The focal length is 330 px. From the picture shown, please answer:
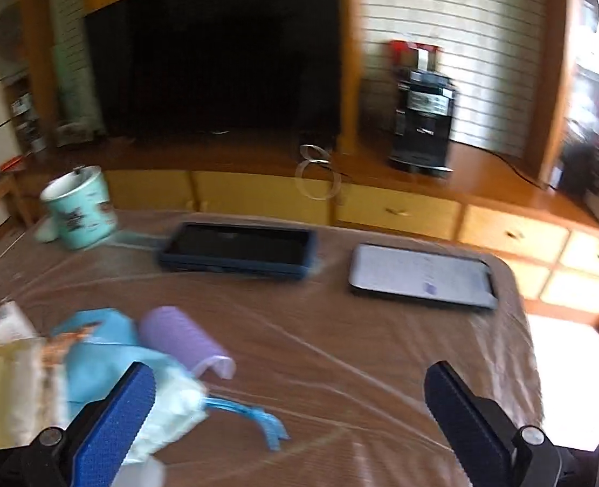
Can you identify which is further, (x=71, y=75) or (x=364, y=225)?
(x=71, y=75)

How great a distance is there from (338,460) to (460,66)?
1.565 meters

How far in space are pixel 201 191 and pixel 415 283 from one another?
1.179 meters

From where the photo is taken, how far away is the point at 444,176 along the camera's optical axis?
110.9cm

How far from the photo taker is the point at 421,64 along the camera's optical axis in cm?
111.4

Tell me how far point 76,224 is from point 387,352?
372mm

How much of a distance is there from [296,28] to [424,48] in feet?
1.664

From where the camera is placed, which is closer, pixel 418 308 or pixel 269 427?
pixel 269 427

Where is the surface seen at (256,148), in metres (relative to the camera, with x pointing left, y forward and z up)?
(0.175, 1.345, 0.398)

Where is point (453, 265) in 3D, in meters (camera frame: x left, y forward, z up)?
(-0.153, 0.304, -0.019)

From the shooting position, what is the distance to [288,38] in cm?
103.9

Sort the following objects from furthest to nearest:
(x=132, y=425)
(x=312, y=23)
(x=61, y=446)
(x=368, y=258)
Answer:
1. (x=312, y=23)
2. (x=368, y=258)
3. (x=132, y=425)
4. (x=61, y=446)

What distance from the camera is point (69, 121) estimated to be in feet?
5.742

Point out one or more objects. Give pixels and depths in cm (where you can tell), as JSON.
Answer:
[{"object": "film-covered table", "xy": [363, 345]}, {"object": "blue-cased phone", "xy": [239, 248], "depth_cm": 31.9}, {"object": "coffee machine", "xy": [422, 129], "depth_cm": 106.6}, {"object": "teal mug", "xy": [80, 207], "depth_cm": 33.8}, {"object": "blue string", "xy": [255, 415]}, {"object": "light-blue mask", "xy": [104, 345]}]

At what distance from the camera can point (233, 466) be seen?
17.0 centimetres

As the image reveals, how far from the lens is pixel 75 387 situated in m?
0.156

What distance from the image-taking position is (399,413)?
0.197 metres

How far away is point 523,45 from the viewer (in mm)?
1030
